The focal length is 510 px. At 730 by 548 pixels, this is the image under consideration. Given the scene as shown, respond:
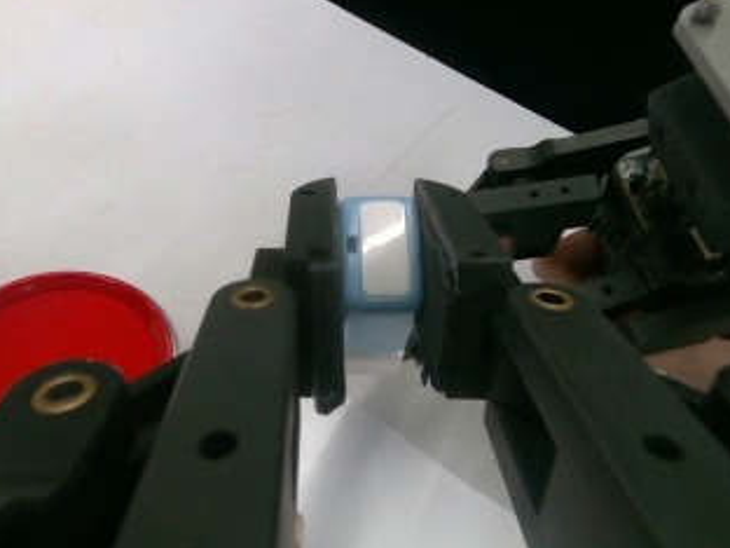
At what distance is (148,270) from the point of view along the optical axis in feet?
0.719

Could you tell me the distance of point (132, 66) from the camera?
309 millimetres

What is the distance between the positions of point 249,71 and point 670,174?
0.285 m

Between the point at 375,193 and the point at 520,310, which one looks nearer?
the point at 520,310

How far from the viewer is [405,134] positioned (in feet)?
1.178

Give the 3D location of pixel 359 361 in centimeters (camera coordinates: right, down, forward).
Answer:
(-0.2, 2.1, 12.0)

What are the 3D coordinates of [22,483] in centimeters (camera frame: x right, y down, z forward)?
(-3.3, 2.0, 4.7)

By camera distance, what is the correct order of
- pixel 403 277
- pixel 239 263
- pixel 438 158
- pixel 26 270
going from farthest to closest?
1. pixel 438 158
2. pixel 239 263
3. pixel 26 270
4. pixel 403 277

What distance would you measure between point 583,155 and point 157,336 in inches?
6.50

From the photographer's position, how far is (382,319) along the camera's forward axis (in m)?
0.102

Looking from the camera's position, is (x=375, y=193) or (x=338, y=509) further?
(x=375, y=193)

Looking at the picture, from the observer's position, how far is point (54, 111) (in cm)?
26.2

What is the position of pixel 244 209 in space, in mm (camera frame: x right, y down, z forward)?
(-63, -33, 261)

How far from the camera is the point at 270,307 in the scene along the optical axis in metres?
0.076

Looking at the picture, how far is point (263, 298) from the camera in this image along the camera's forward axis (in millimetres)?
80

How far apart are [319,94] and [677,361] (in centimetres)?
27.5

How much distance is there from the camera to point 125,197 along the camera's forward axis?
0.791 ft

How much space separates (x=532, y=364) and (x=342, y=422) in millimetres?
135

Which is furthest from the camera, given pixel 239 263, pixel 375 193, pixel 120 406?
pixel 375 193

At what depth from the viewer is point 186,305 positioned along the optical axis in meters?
0.214

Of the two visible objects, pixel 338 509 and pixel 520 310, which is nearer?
pixel 520 310

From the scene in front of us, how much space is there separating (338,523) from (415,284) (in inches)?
4.36

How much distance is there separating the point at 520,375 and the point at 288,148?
0.842 ft
